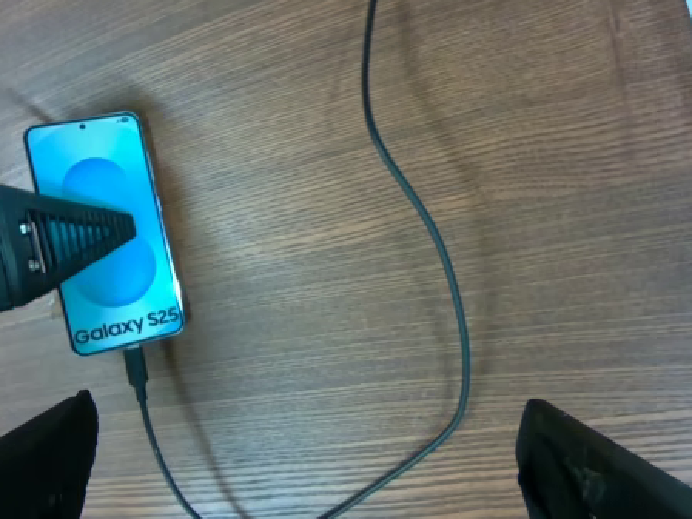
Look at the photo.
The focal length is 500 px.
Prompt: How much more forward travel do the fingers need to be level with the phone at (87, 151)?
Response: 9.1 inches

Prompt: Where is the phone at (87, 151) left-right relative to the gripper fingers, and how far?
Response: left by 5.4 inches

